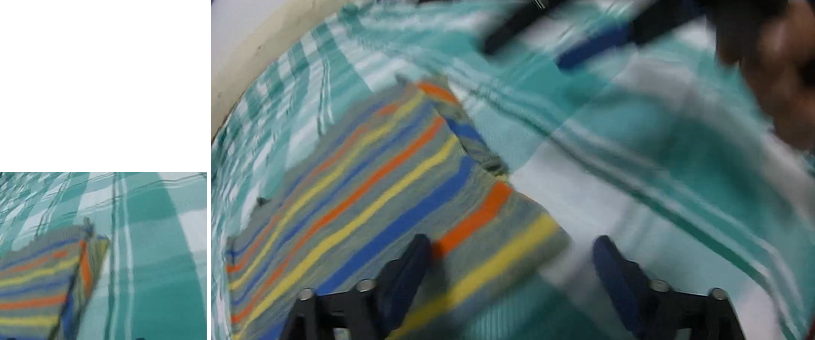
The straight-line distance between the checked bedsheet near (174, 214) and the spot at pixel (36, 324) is 0.238 m.
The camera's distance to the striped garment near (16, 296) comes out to 0.261 m.
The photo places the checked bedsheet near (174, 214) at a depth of 0.236 m.
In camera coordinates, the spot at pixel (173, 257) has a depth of 0.192 m.
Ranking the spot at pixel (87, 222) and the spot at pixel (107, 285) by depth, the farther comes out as the spot at pixel (87, 222).
